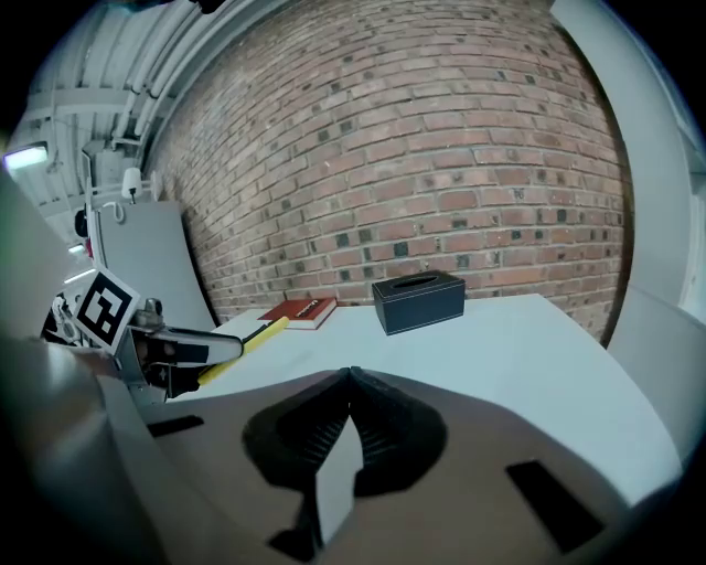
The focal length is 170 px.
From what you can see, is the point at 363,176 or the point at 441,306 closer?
the point at 441,306

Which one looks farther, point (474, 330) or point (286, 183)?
point (286, 183)

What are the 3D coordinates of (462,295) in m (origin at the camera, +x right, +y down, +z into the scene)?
(0.249, 0.029, 0.341)

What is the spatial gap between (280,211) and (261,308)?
462mm

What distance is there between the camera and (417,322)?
0.35 meters

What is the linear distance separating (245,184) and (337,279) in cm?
54.6

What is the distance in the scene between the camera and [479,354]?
0.782ft

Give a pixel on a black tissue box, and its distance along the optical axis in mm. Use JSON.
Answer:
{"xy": [418, 301], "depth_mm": 339}

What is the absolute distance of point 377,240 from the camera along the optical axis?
479mm

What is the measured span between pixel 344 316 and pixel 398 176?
0.43m

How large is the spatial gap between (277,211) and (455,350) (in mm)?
663

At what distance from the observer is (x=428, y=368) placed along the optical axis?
25.0cm

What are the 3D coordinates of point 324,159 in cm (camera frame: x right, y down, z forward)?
(-8.9, -37.9, 44.1)

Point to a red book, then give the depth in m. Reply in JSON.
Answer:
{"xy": [299, 312], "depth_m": 0.508}

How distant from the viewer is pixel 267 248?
614mm

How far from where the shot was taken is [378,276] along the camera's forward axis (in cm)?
51.4

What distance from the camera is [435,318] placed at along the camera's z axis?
35.4 cm

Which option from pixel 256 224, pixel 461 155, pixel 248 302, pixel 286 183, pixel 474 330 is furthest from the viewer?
pixel 248 302

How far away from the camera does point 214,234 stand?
0.70 meters
